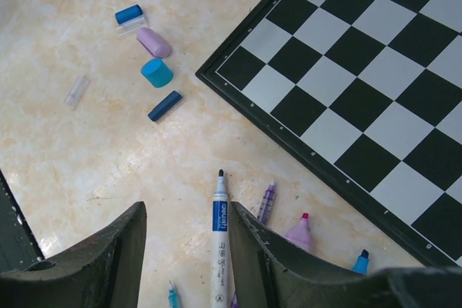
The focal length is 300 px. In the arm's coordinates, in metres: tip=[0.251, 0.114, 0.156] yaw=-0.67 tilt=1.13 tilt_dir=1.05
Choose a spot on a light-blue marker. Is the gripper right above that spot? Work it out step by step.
Light-blue marker: at (360, 262)
Going straight down, the gripper lands at: (235, 223)
Gap right in the image ≈ 0.102 m
Gap up in the image ≈ -0.033 m
Image right, in the arm's axes = (cos(yaw), sin(yaw)) = (cos(-0.67), sin(-0.67)) = (0.784, -0.621)
Image up, in the arm's axes = (-sin(yaw), cos(yaw)) = (0.621, 0.784)
Move = gap right × image right + gap up × image up = 0.102 × (0.784, -0.621) + (-0.033) × (0.621, 0.784) = (0.059, -0.089) m
Goal = tip + move = (0.251, 0.114) + (0.059, -0.089) = (0.310, 0.025) m
Length of the move = √(0.059² + (-0.089)²) = 0.107 m
Lined up (within 0.02 m)? 0.107 ≥ 0.02, so no
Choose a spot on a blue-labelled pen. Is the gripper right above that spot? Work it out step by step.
Blue-labelled pen: at (220, 256)
Going straight down, the gripper lands at: (235, 223)
Gap right in the image ≈ -0.012 m
Gap up in the image ≈ -0.030 m
Image right, in the arm's axes = (cos(yaw), sin(yaw)) = (cos(-0.67), sin(-0.67)) = (0.784, -0.621)
Image up, in the arm's axes = (-sin(yaw), cos(yaw)) = (0.621, 0.784)
Move = gap right × image right + gap up × image up = -0.012 × (0.784, -0.621) + (-0.030) × (0.621, 0.784) = (-0.028, -0.016) m
Goal = tip + move = (0.251, 0.114) + (-0.028, -0.016) = (0.223, 0.098) m
Length of the move = √((-0.028)² + (-0.016)²) = 0.032 m
Lined up (within 0.02 m)? 0.032 ≥ 0.02, so no
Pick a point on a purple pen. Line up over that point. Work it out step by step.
Purple pen: at (267, 200)
Going straight down, the gripper lands at: (235, 223)
Gap right in the image ≈ 0.031 m
Gap up in the image ≈ 0.020 m
Image right, in the arm's axes = (cos(yaw), sin(yaw)) = (cos(-0.67), sin(-0.67)) = (0.784, -0.621)
Image up, in the arm's axes = (-sin(yaw), cos(yaw)) = (0.621, 0.784)
Move = gap right × image right + gap up × image up = 0.031 × (0.784, -0.621) + 0.020 × (0.621, 0.784) = (0.037, -0.004) m
Goal = tip + move = (0.251, 0.114) + (0.037, -0.004) = (0.288, 0.110) m
Length of the move = √(0.037² + (-0.004)²) = 0.037 m
Lined up already (within 0.02 m)? 0.037 ≥ 0.02, so no
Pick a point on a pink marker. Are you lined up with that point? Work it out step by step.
Pink marker: at (299, 231)
Going straight down, the gripper lands at: (235, 223)
Gap right in the image ≈ 0.057 m
Gap up in the image ≈ -0.008 m
Image right, in the arm's axes = (cos(yaw), sin(yaw)) = (cos(-0.67), sin(-0.67)) = (0.784, -0.621)
Image up, in the arm's axes = (-sin(yaw), cos(yaw)) = (0.621, 0.784)
Move = gap right × image right + gap up × image up = 0.057 × (0.784, -0.621) + (-0.008) × (0.621, 0.784) = (0.040, -0.042) m
Goal = tip + move = (0.251, 0.114) + (0.040, -0.042) = (0.291, 0.072) m
Length of the move = √(0.040² + (-0.042)²) = 0.058 m
Lined up (within 0.02 m)? 0.058 ≥ 0.02, so no
